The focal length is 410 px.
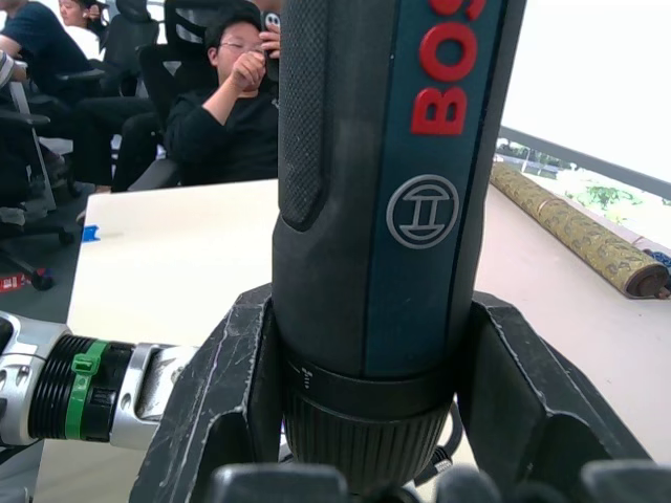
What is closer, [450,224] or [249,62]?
[450,224]

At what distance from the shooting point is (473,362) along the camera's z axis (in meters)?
0.077

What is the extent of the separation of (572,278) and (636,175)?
40.1 cm

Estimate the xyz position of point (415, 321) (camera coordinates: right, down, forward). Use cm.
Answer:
(1.3, 1.2, 6.8)

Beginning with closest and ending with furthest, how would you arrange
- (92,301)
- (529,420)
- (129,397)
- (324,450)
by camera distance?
(529,420) < (324,450) < (129,397) < (92,301)

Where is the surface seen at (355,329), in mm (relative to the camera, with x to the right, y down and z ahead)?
(3, 13, 67)

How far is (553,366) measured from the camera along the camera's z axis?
0.208 ft

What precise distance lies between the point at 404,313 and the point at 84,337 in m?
0.224

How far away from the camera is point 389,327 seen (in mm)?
67

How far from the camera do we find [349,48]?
0.056 meters

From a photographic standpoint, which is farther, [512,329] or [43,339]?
[43,339]

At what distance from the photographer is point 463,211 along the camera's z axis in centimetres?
6.4

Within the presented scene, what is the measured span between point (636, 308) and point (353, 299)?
1.673 ft

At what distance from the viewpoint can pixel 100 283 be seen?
0.416 m

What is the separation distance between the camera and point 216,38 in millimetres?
1177

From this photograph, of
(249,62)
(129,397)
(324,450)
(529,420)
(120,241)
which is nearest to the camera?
(529,420)

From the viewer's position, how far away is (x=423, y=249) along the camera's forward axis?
0.063m

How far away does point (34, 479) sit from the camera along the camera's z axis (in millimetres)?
289

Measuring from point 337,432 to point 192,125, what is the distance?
1.047 metres

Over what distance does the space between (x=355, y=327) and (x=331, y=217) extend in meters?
0.018

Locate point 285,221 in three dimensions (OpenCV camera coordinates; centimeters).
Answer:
(-0.9, -0.4, 6.8)

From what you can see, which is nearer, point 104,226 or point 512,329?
point 512,329

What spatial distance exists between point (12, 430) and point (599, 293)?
533 mm
